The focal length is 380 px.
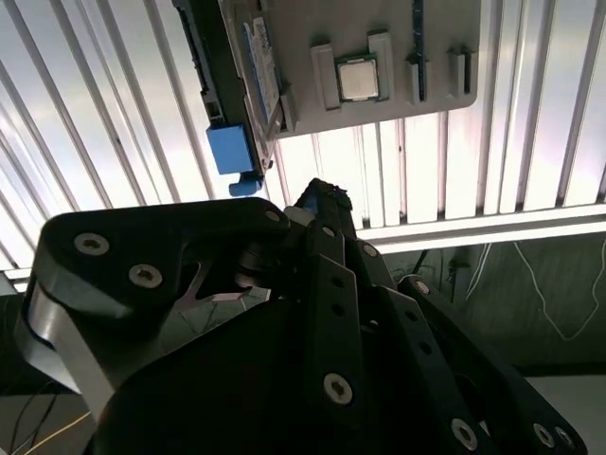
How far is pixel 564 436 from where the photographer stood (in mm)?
79

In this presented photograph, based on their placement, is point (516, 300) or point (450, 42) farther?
point (516, 300)

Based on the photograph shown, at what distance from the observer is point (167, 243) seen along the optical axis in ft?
0.272

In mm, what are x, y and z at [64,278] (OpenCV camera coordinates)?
(-42, 9, 67)

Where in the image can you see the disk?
(265, 71)

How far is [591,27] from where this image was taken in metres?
0.304

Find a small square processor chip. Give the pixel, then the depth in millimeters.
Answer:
(359, 80), 318 millimeters

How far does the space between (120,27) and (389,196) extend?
0.969 feet

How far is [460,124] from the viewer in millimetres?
351

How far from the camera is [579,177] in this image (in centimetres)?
37.3

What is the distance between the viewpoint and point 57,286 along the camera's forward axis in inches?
2.68

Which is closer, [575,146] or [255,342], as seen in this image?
[255,342]

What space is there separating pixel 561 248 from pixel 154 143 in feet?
4.963

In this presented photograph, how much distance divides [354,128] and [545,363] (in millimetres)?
1868

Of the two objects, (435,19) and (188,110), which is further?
(188,110)

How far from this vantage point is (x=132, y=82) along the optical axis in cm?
34.8

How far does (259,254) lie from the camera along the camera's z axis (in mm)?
108

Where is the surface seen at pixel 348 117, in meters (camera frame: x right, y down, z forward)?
(0.044, -0.099, 0.344)

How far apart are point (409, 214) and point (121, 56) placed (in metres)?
0.319
